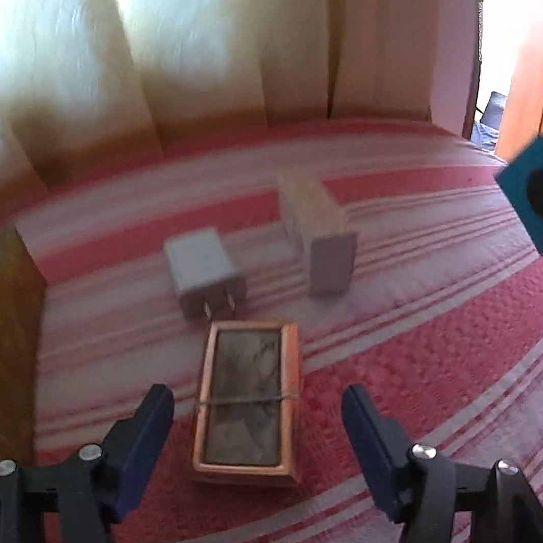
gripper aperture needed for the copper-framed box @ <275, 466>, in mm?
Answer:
38mm.
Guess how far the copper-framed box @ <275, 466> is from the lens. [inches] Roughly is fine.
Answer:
4in.
